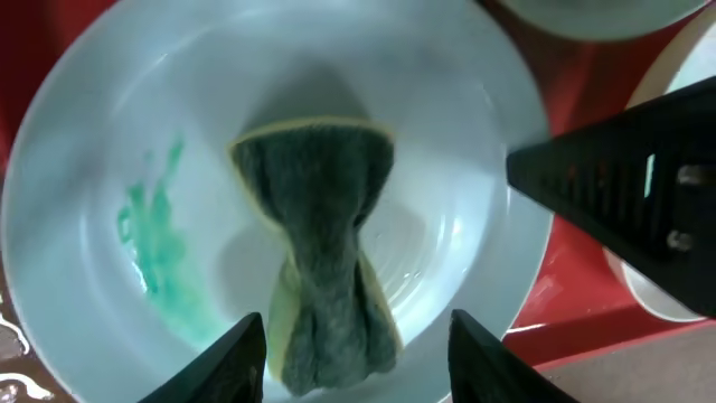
Okay, how far behind the sponge at (319,224) does the surface at (418,74) sit in mm?
The gap is 26 millimetres.

Which is closer to the camera if you compare the surface at (207,344) and the surface at (679,316)?
The surface at (207,344) is the nearer one.

In this picture, how far from the camera is the surface at (641,31) in mm?
Roughly 148 millimetres from the viewpoint.

